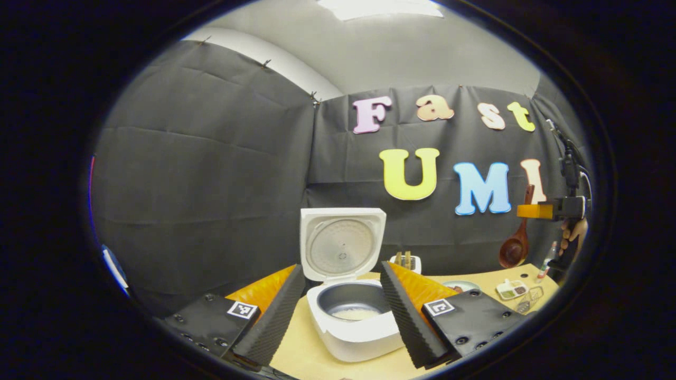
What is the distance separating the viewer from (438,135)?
840 millimetres

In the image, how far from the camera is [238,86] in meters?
0.69

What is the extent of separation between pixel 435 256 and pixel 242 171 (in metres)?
1.18

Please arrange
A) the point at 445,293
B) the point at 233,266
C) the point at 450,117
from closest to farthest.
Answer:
1. the point at 445,293
2. the point at 233,266
3. the point at 450,117

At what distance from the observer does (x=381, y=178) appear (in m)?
0.99

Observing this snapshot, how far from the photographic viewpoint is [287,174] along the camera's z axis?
3.555 ft

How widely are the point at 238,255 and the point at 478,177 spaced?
4.487 ft

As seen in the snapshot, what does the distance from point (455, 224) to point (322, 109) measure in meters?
1.47

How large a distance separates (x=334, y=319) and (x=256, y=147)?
0.98 meters

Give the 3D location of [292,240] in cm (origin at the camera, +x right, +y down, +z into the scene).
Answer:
(-30.6, 37.4, 106.5)

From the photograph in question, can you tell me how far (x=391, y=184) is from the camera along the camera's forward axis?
94.1cm

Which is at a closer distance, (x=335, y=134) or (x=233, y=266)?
(x=233, y=266)

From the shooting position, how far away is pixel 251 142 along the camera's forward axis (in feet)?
2.75

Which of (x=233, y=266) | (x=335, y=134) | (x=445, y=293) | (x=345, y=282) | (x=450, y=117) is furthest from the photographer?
(x=335, y=134)

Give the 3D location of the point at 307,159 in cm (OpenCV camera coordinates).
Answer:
(-24.1, -29.5, 129.2)

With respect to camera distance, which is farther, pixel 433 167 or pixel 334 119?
pixel 334 119

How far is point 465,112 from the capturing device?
0.73 meters

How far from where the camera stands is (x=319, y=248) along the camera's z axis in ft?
1.52

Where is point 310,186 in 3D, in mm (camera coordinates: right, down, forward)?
(-205, -46, 1248)

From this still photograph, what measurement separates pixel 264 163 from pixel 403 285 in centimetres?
100.2

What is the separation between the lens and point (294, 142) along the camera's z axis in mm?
1170

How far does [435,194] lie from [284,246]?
97.7 centimetres
